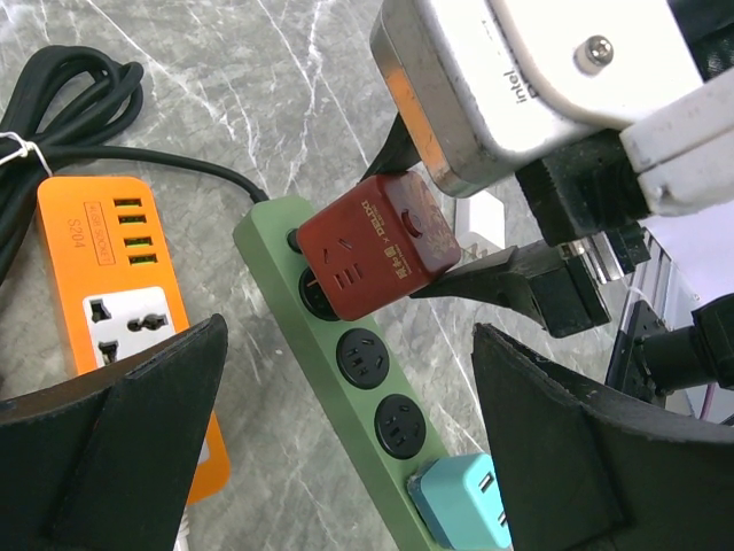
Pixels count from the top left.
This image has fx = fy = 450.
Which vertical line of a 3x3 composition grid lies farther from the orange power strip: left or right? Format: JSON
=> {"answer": "right"}
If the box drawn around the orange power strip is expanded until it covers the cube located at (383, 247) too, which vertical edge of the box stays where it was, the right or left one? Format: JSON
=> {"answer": "left"}
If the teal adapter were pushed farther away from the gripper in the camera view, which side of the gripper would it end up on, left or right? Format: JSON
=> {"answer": "right"}
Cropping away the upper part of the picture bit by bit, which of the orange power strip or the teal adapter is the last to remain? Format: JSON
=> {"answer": "the teal adapter"}
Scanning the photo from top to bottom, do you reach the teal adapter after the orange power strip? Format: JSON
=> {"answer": "yes"}
